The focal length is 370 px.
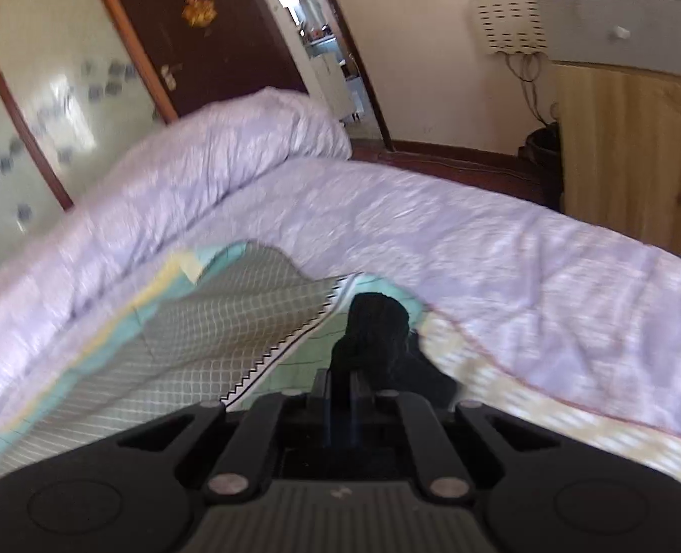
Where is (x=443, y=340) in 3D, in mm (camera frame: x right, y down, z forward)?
(77, 48, 271)

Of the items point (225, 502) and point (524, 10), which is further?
point (524, 10)

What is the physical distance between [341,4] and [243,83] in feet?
2.791

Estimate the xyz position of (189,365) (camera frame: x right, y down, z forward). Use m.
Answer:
(-0.158, 0.092, 0.363)

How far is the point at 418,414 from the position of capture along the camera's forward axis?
0.083 meters

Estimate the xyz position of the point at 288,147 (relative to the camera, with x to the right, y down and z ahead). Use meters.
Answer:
(-0.109, -0.275, 0.760)

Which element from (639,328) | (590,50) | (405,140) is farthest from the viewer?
(405,140)

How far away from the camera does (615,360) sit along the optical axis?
20.0 cm

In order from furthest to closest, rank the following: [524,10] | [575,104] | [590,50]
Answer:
1. [524,10]
2. [575,104]
3. [590,50]

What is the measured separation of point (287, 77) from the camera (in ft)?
7.477

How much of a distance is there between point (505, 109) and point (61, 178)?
6.737 ft

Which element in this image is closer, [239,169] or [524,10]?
[239,169]

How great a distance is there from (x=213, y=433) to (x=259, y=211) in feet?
1.801

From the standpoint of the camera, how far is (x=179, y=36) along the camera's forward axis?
1735mm

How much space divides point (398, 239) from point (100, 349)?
17.64 inches

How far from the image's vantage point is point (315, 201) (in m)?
0.547

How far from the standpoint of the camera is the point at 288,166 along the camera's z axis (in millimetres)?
731

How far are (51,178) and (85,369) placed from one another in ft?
5.327

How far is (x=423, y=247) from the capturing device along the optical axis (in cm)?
37.2

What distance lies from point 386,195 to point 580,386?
348 millimetres

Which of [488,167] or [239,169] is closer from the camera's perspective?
[239,169]

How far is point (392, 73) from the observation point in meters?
1.569

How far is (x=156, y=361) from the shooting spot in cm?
39.0
